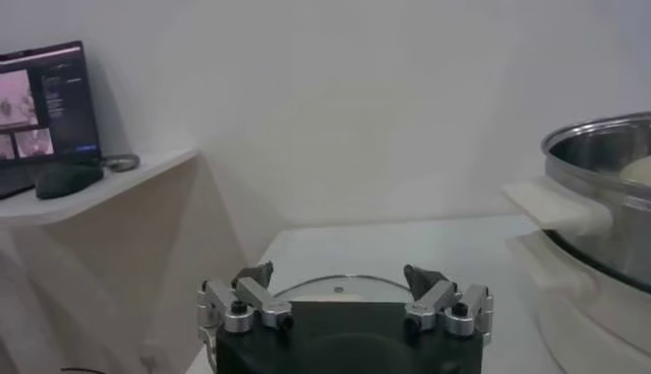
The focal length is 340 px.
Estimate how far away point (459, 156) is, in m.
0.648
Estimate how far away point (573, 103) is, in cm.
58.3
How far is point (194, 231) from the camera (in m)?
0.817
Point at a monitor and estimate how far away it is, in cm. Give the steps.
Position in the image: (48, 127)
Opposite edges: (42, 48), (50, 160)
Span in the image = sqrt((50 - 42)**2 + (160 - 48)**2) = 112 px
Actual span ~ 24.0 cm
Depth = focal length * actual span / span in the image = 340 * 24.0 / 112 = 72.9 cm
